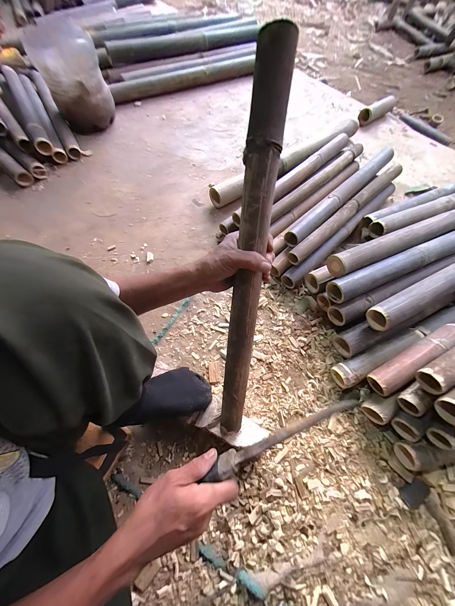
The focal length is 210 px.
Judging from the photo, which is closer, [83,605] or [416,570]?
[83,605]

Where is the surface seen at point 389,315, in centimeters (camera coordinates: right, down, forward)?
(38.5, 3.0, 50.3)

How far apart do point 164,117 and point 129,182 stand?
1.518 ft

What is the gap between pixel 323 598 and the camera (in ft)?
1.355

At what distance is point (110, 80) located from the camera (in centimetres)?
111.3

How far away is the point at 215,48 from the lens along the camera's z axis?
4.017 ft

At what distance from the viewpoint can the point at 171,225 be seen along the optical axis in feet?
2.589

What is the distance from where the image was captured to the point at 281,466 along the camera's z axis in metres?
0.500

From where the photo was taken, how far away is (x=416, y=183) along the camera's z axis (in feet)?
3.006

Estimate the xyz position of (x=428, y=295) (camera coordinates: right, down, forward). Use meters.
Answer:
(0.507, -0.020, 0.533)

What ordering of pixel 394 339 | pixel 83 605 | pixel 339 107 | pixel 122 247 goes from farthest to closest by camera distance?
pixel 339 107
pixel 122 247
pixel 394 339
pixel 83 605

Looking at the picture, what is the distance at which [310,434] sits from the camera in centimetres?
52.8

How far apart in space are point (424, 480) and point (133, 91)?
173.4 cm

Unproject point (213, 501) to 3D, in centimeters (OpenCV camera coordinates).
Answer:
(-1.7, 25.2, 26.9)

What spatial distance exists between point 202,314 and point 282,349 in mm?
258

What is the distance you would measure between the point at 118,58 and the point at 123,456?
1.891 meters

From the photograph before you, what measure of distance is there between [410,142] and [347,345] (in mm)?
1213

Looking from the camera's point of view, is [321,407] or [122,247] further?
[122,247]

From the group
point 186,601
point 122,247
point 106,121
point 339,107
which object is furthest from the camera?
point 339,107

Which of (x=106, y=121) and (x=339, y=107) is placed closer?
(x=106, y=121)

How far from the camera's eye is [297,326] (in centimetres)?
64.0

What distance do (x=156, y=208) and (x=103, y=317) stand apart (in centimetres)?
78.2

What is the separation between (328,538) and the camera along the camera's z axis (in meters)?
0.447
